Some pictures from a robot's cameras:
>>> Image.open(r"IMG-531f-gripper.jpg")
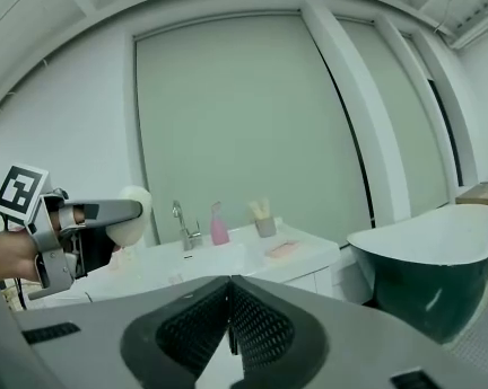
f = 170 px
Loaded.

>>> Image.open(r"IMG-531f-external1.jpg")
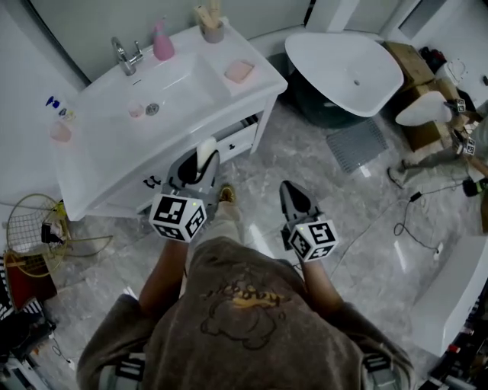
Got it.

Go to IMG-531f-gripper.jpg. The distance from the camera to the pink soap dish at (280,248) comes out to 0.617m.
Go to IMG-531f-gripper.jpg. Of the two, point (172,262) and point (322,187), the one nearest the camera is point (172,262).
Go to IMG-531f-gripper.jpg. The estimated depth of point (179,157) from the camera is 1.093m.
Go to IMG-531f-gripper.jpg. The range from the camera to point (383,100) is 1.142m.
